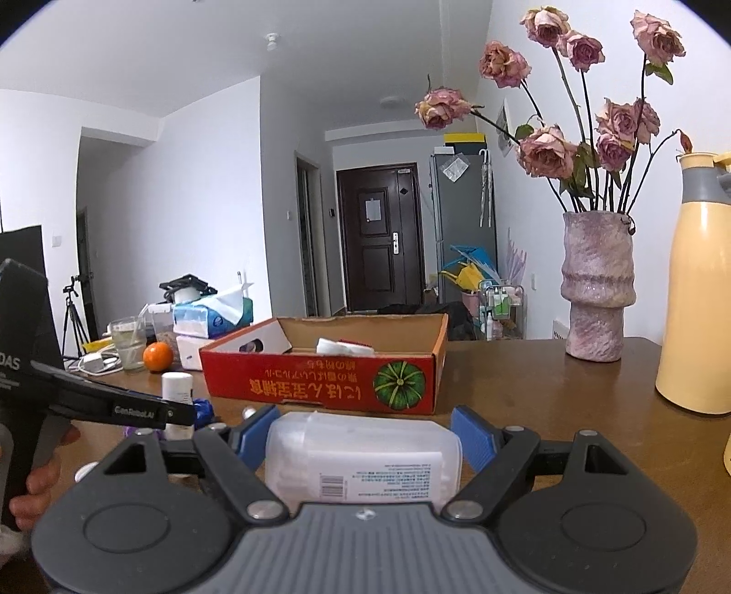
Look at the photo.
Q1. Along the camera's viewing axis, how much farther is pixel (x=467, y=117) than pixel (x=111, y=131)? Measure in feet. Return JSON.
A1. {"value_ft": 3.2}

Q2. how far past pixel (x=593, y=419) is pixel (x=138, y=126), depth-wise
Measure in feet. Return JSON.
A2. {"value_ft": 7.1}

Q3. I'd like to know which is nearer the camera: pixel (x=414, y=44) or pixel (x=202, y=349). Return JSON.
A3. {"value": "pixel (x=202, y=349)"}

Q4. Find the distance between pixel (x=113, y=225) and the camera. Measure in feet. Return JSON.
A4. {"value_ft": 10.1}

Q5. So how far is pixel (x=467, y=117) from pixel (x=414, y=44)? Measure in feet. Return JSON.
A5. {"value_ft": 4.2}

